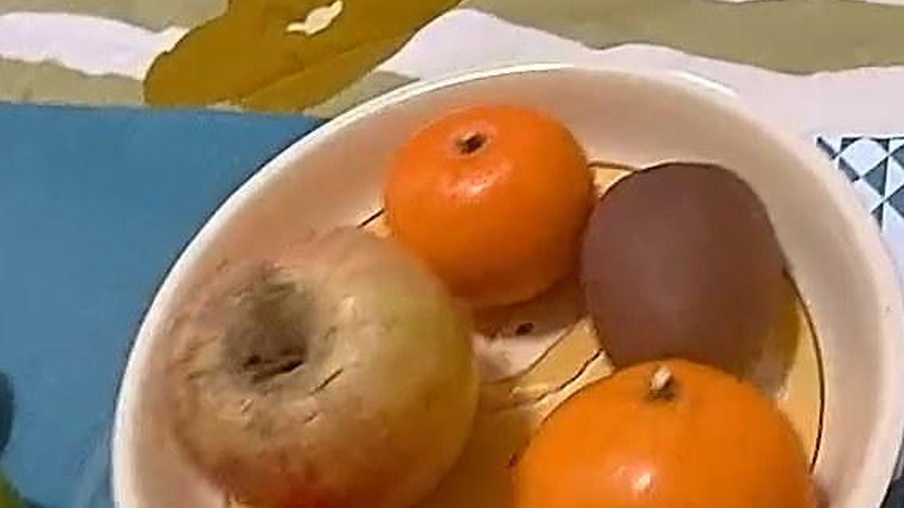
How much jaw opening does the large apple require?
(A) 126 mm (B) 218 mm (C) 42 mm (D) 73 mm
(D)
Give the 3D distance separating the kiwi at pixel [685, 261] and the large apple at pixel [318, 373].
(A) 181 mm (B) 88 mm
(B)
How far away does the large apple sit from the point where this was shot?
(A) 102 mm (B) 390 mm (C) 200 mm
(C)
